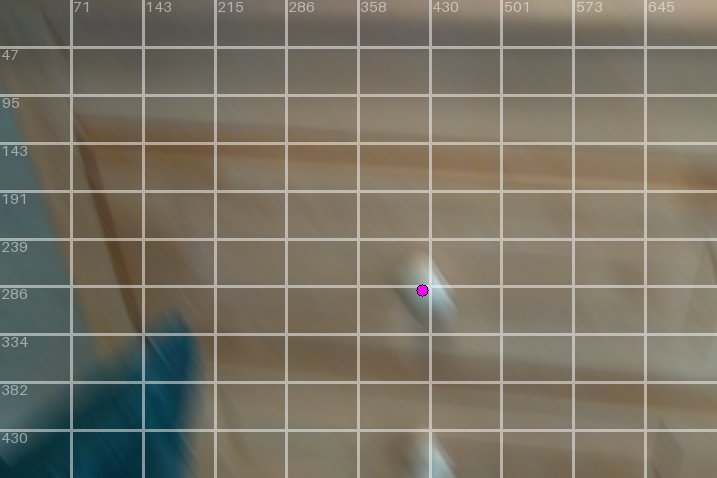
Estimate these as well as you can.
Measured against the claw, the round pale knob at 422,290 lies left.
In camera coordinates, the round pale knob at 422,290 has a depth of 384 mm.
